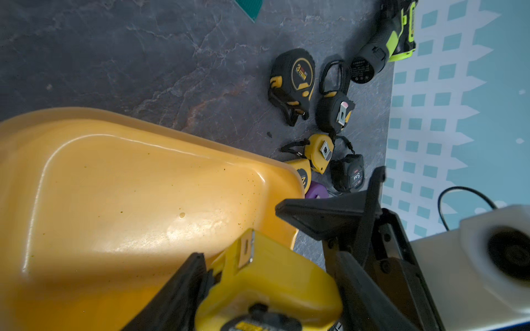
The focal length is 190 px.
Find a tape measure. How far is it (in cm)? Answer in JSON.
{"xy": [291, 80], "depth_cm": 23.1}
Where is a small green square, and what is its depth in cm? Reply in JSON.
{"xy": [422, 72], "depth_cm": 49.8}
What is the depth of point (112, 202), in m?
0.166
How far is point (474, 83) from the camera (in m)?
0.428
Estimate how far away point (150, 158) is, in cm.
18.0
